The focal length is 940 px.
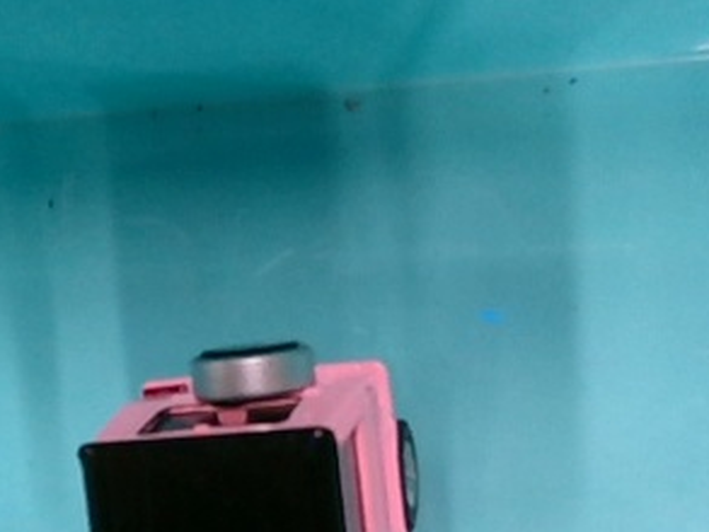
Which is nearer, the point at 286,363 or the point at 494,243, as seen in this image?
the point at 286,363

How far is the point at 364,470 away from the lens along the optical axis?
15.1 centimetres

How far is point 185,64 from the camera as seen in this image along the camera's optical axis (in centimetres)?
17.5

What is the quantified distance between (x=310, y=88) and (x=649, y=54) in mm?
64

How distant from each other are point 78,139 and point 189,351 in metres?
0.05

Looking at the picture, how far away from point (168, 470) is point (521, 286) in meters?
0.08

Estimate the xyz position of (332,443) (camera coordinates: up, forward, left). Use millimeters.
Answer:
(-27, 138, 3)

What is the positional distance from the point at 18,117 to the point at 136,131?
26 mm

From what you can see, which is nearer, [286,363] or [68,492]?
[286,363]

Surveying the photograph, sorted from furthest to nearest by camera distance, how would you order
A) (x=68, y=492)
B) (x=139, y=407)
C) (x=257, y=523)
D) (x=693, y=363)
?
1. (x=68, y=492)
2. (x=693, y=363)
3. (x=139, y=407)
4. (x=257, y=523)

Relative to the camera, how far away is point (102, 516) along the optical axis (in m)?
0.14

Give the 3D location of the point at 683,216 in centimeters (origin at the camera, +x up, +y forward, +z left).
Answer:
(0.9, 18.0, -6.2)

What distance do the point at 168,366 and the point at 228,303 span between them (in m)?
0.02

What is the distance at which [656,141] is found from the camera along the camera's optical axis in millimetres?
181

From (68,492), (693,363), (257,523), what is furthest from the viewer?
(68,492)

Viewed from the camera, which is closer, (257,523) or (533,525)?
(257,523)

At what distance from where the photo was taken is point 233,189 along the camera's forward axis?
194 mm

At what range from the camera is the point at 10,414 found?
0.20 m

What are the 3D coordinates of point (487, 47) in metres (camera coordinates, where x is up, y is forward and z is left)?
(0.039, 0.173, -0.024)

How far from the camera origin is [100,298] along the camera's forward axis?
0.20 meters

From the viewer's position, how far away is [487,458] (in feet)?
0.61

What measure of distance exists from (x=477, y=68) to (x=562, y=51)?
0.052 feet

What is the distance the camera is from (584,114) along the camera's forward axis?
18.4 centimetres
